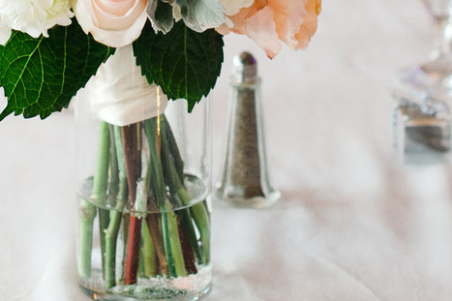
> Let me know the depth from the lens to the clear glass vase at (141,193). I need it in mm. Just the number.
1560
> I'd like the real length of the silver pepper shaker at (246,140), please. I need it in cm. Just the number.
9.3
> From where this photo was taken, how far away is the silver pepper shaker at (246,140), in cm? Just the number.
167.6
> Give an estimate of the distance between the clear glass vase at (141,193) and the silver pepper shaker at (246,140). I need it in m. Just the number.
0.134
